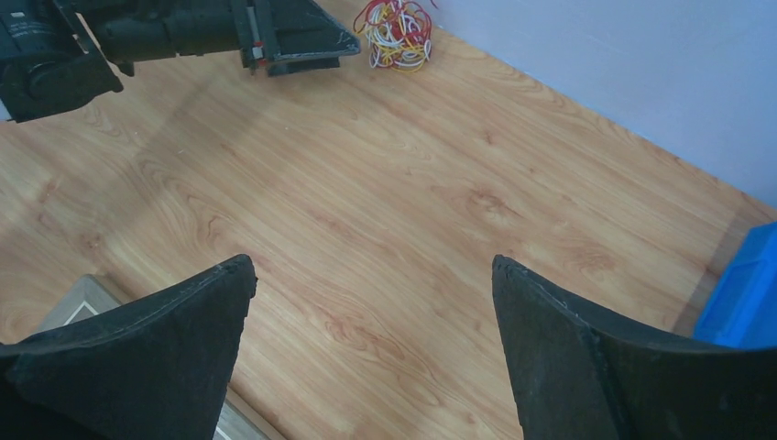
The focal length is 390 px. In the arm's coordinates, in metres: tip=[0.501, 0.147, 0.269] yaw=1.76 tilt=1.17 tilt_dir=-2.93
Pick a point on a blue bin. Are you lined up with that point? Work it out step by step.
Blue bin: pixel (738, 320)
Spot straight below the gripper: (392, 308)
Error right in the image ≈ 0.278 m
Error up in the image ≈ -0.015 m
Image right, in the arm's axes = (cos(yaw), sin(yaw)) = (cos(1.76), sin(1.76)) = (-0.188, 0.982)
Image up, in the arm's axes = (-sin(yaw), cos(yaw)) = (-0.982, -0.188)
Move = error right * image right + error up * image up = 0.278 * (-0.188, 0.982) + (-0.015) * (-0.982, -0.188) = (-0.038, 0.276) m
New position = tip + move = (0.501, 0.147) + (-0.038, 0.276) = (0.463, 0.423) m
Distance to move = sqrt((-0.038)^2 + 0.276^2) = 0.279 m
Lined up (within 0.02 m)? 0.279 >= 0.02, so no
